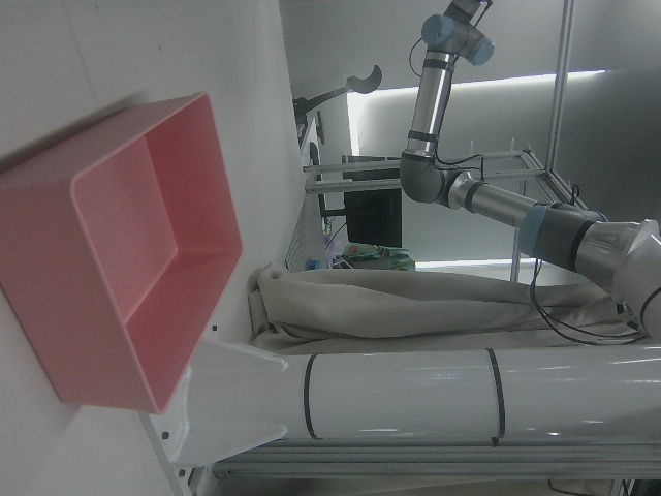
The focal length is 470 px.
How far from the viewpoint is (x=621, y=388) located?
60.7 cm

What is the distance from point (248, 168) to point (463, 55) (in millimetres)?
638

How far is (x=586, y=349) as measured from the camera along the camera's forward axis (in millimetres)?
664

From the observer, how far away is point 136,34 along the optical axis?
2.079 ft

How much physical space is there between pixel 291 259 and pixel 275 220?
0.756 ft

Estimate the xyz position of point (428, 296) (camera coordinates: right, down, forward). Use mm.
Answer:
(220, 116, 1097)

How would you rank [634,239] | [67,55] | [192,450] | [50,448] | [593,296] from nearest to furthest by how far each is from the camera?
[50,448]
[67,55]
[192,450]
[634,239]
[593,296]

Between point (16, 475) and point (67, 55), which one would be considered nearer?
point (16, 475)

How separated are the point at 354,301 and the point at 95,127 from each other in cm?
66.2

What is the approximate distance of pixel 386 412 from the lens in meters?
0.644

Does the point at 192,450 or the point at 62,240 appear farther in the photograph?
the point at 192,450

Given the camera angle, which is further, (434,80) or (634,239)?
(434,80)

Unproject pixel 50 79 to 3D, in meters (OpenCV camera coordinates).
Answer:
(-0.275, -0.162, 0.462)

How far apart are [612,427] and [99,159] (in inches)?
26.17

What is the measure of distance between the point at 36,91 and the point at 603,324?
109.3 cm

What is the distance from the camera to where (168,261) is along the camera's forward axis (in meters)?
0.687

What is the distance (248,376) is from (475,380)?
0.315 metres

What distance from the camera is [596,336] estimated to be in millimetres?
973

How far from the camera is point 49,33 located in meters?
0.464

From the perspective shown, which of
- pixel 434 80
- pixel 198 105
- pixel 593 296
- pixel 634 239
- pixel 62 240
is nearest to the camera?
pixel 62 240

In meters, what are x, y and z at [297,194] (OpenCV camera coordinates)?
(-0.125, -0.182, 1.695)

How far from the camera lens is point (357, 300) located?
1.045 meters

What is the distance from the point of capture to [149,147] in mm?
640
